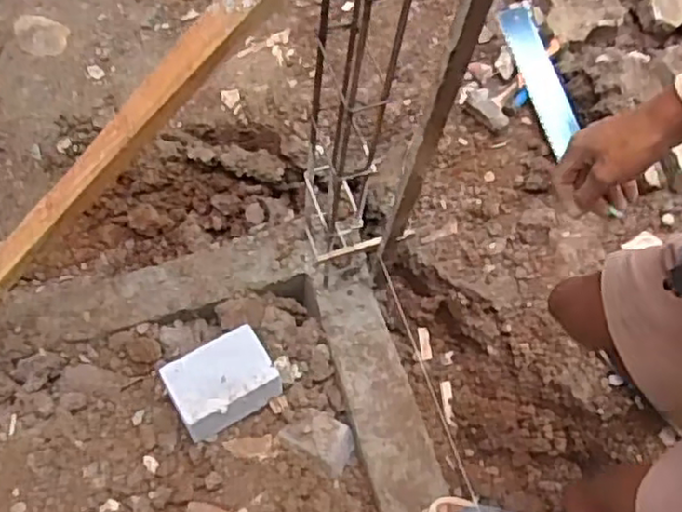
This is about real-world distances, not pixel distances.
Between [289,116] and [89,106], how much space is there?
0.455 metres

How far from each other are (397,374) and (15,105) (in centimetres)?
102.4

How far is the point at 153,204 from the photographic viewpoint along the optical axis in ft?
4.999

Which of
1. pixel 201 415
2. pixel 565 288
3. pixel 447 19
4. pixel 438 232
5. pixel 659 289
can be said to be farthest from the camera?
pixel 447 19

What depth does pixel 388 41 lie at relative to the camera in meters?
1.539

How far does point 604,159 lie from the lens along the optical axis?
0.605 metres

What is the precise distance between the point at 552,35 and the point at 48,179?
3.842ft

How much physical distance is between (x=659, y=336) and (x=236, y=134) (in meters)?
1.035

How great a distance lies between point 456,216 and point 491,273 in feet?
0.462

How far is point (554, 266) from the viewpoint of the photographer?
134.4cm

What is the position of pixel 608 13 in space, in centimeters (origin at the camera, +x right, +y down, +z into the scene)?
(60.4, -54.8, 153.8)

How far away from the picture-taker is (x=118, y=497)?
49.70 inches

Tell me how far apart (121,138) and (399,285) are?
73.9 centimetres

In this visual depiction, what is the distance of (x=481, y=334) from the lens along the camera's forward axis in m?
1.382

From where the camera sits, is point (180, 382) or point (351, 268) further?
point (351, 268)

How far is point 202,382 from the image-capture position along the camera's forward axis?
129.4cm

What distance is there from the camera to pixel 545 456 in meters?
1.343

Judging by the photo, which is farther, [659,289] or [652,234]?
[652,234]

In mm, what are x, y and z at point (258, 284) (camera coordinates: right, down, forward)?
(-181, 62, 1488)

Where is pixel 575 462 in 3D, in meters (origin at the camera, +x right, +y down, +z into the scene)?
(0.450, 0.395, 1.304)

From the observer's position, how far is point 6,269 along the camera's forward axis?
3.811ft

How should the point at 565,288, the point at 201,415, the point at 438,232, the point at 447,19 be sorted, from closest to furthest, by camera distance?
the point at 565,288, the point at 201,415, the point at 438,232, the point at 447,19

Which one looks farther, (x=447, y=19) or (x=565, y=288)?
(x=447, y=19)
